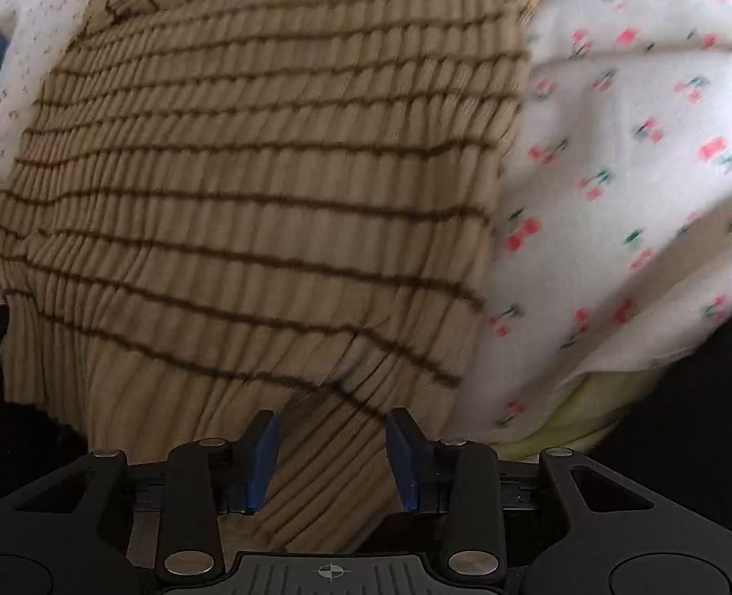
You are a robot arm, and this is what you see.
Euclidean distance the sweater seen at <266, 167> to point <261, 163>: 0.4 centimeters
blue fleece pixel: Blue fleece not visible
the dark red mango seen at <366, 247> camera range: Not found
